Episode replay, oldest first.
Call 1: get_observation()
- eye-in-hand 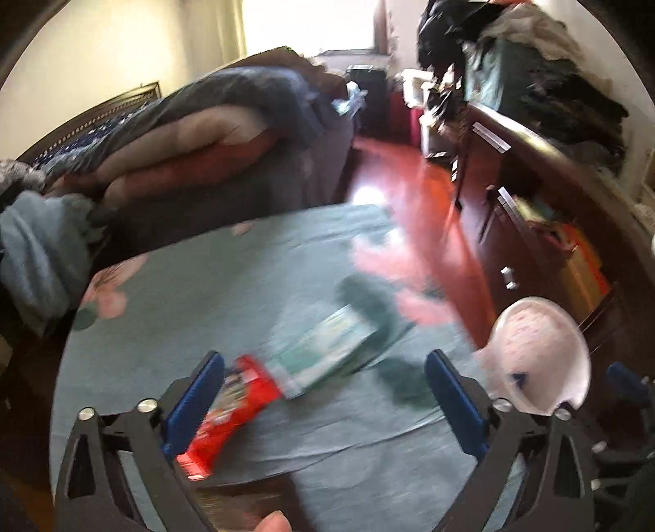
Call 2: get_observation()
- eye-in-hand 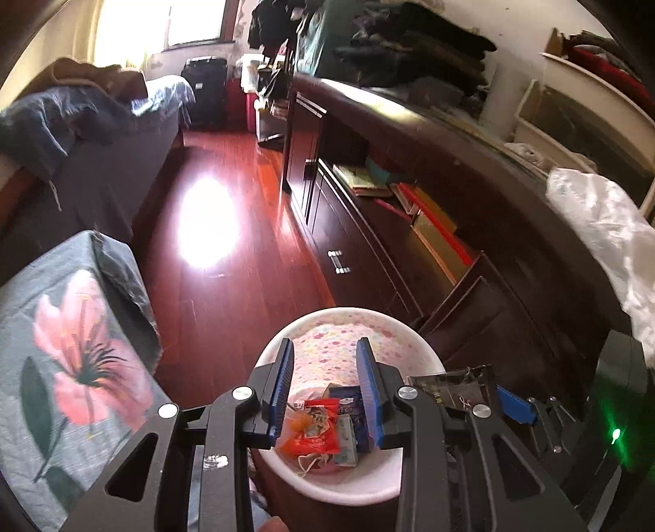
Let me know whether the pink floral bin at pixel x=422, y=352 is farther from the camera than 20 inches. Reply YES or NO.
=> NO
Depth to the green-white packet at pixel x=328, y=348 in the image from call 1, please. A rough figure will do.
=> about 8 inches
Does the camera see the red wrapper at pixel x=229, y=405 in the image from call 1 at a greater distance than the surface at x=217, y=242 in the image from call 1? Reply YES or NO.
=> NO
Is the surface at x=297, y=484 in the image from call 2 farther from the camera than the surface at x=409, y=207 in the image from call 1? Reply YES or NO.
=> NO
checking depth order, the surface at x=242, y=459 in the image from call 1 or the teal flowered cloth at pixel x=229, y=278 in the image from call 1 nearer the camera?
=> the surface at x=242, y=459 in the image from call 1
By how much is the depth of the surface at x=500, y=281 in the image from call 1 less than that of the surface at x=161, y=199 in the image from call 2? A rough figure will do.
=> 13 inches
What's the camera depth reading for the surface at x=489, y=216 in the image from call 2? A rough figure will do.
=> about 9 inches
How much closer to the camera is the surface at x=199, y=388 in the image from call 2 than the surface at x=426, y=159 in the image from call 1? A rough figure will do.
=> 46 inches
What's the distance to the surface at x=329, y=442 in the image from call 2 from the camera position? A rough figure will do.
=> about 14 inches
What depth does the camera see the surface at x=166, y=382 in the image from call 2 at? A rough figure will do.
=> about 22 inches
